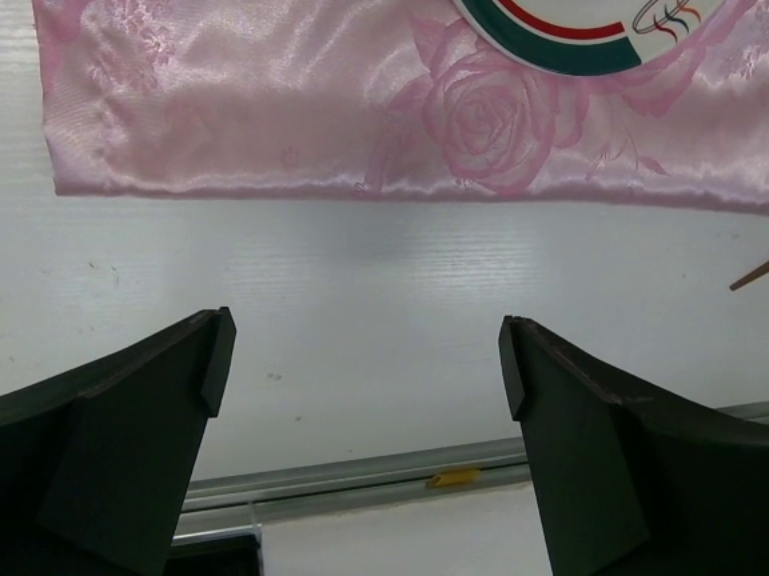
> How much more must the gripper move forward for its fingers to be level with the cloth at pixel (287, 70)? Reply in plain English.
About 169mm, forward only.
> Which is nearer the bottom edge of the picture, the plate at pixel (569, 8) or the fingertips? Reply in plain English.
The fingertips are closer to the bottom edge than the plate at pixel (569, 8).
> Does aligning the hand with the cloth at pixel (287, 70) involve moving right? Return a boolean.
false
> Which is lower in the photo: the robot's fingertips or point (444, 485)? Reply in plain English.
In the photo, point (444, 485) appears lower than the robot's fingertips.
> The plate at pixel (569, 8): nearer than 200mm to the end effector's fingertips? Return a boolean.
false
